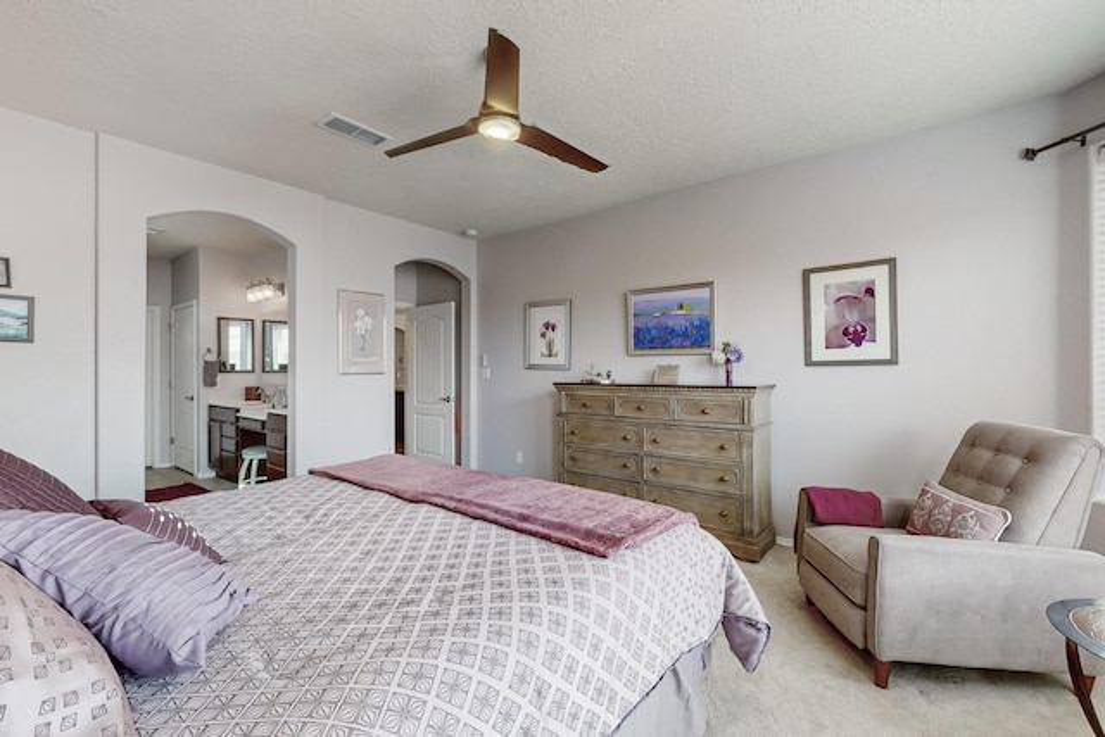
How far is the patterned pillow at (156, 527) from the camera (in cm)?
136.0
